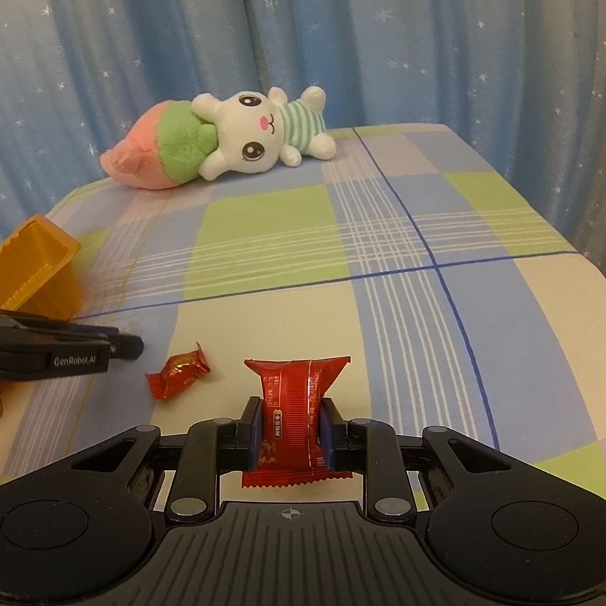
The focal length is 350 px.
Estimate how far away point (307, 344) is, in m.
0.241
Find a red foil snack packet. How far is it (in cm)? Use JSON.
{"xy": [298, 415], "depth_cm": 13.0}
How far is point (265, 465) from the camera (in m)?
0.127
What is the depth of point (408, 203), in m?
0.337
